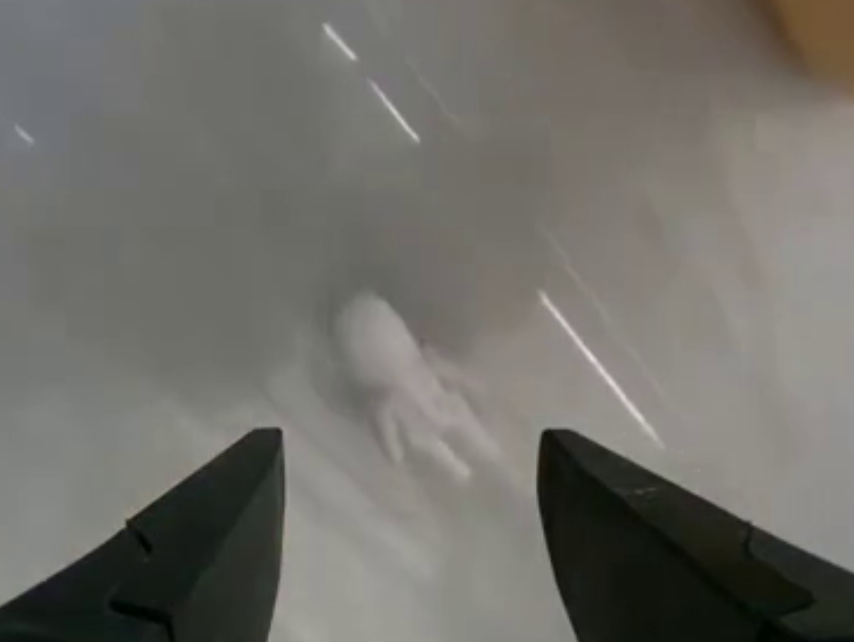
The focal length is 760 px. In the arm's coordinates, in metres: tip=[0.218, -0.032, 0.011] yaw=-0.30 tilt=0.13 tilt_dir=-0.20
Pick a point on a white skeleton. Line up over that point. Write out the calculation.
White skeleton: pixel (414, 384)
Where the gripper would land: (405, 406)
Offset right in the image ≈ 0.001 m
Offset up in the image ≈ 0.003 m
Image right, in the arm's axes = (cos(yaw), sin(yaw)) = (cos(-0.30), sin(-0.30)) = (0.955, -0.296)
Image up, in the arm's axes = (-sin(yaw), cos(yaw)) = (0.296, 0.955)
Move = offset right × image right + offset up × image up = 0.001 × (0.955, -0.296) + 0.003 × (0.296, 0.955) = (0.002, 0.003) m
Goal = tip + move = (0.218, -0.032) + (0.002, 0.003) = (0.220, -0.029) m
Distance to move = √(0.002² + 0.003²) = 0.004 m
Already lined up (within 0.02 m)? 0.004 < 0.02, so yes
